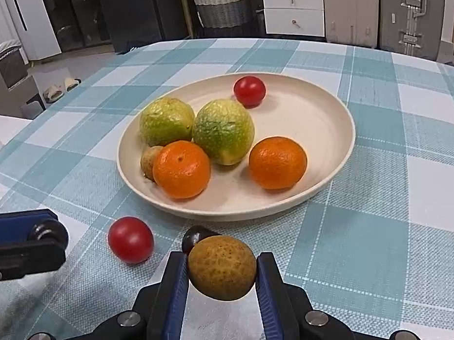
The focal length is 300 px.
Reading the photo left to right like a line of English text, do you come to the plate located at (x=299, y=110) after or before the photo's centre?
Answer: after
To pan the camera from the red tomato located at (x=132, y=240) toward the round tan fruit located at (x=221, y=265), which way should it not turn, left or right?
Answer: left
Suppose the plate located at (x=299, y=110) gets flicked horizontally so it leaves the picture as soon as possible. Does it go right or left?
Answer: right
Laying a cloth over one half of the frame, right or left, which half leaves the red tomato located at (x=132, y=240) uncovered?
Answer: right
